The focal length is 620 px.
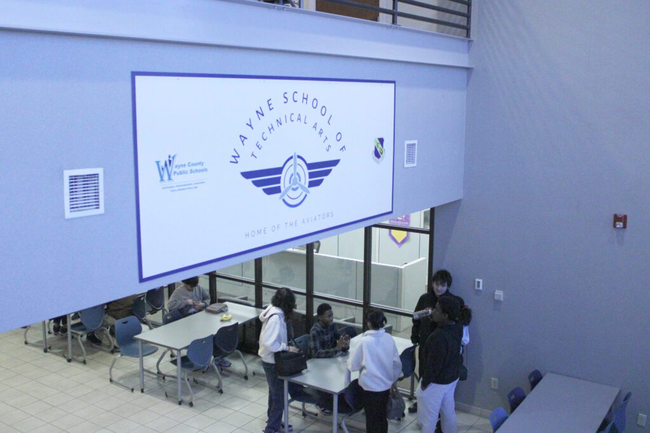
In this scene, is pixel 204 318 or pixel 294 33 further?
pixel 204 318

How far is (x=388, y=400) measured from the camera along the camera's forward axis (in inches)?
226

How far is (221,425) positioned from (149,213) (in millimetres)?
3954

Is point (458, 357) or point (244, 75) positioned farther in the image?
point (458, 357)

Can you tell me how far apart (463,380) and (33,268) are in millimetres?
4885

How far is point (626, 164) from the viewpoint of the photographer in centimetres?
552

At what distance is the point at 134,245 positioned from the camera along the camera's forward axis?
126 inches

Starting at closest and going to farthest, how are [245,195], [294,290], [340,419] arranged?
[245,195] → [340,419] → [294,290]

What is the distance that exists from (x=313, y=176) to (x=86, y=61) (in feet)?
6.19

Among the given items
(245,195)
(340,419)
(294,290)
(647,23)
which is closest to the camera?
(245,195)

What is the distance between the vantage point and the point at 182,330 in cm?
732

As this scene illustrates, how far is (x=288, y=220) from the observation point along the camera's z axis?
13.7ft

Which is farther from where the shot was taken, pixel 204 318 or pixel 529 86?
pixel 204 318

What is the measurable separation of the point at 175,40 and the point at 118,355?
213 inches

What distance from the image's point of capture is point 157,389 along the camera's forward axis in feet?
24.2

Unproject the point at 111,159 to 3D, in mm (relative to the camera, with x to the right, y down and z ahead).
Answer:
(-1044, -279, 3012)

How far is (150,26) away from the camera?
3062mm

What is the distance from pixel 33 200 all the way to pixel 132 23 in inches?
38.0

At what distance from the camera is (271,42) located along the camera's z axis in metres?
3.82

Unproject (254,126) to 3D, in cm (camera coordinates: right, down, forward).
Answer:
(-44, -56, 384)

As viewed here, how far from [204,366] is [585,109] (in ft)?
15.7

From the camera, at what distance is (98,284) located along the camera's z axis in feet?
9.98

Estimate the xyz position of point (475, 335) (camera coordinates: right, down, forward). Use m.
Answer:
(1.60, 1.27, 6.57)
